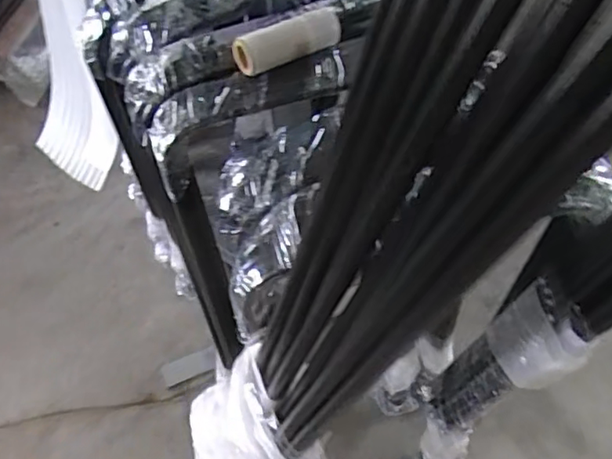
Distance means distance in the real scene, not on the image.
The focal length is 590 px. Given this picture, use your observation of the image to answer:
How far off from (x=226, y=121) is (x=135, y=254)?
0.942 metres

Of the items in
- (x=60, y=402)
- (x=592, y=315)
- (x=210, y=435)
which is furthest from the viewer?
(x=60, y=402)

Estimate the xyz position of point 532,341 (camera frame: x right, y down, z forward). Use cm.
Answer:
(20.6, 10.2, 54.7)

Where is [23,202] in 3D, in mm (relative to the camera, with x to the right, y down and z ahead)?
(-750, -72, 1527)

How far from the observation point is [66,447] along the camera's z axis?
118.9 cm

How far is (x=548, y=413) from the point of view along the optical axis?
119.4 centimetres

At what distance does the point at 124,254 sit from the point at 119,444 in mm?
444

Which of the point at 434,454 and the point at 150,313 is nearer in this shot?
the point at 434,454

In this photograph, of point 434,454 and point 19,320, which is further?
point 19,320

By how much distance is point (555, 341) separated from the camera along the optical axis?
1.711 ft

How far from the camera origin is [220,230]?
521 mm

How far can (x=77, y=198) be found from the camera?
4.874 feet

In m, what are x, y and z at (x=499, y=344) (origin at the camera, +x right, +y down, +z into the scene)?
(0.188, 0.112, 0.583)

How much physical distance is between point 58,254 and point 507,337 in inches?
45.98

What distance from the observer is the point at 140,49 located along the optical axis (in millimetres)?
612

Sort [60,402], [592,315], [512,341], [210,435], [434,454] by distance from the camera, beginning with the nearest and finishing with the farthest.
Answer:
[210,435] < [592,315] < [512,341] < [434,454] < [60,402]

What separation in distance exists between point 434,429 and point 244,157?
2.341 feet

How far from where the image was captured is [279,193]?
0.503 metres

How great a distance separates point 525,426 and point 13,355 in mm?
1104

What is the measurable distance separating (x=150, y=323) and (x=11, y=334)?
1.048ft

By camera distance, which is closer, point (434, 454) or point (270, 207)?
point (270, 207)

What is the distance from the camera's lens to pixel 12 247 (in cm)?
145.2

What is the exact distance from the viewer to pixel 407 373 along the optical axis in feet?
3.602
